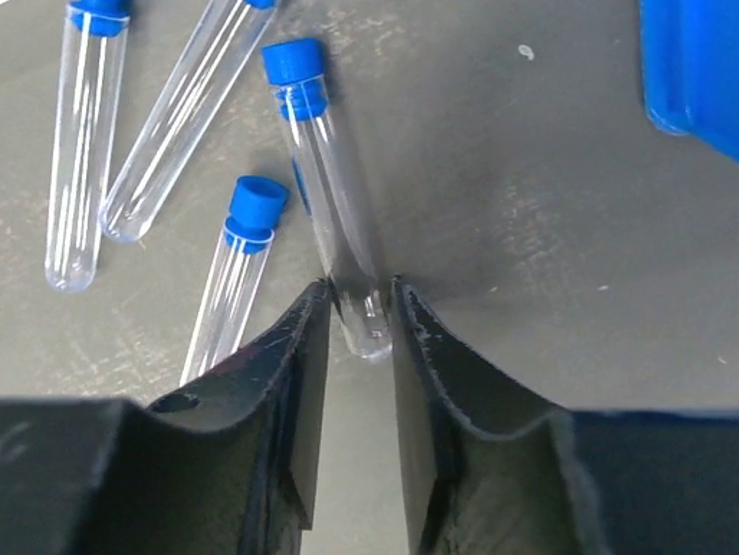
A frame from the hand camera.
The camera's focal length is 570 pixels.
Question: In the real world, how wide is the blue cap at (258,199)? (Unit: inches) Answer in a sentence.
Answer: The width across the blue cap at (258,199) works out to 0.5 inches.

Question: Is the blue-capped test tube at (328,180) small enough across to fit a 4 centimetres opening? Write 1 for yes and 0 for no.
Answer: 1

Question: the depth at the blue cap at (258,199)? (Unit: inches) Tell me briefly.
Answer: The blue cap at (258,199) sits 5.3 inches from the camera.

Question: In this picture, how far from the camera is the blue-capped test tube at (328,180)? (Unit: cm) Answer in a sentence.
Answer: Looking through the camera, the blue-capped test tube at (328,180) is about 13.9 centimetres away.

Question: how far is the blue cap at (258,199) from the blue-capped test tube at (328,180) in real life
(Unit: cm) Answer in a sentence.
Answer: A string stretched from the blue-capped test tube at (328,180) to the blue cap at (258,199) would measure 1.8 centimetres.

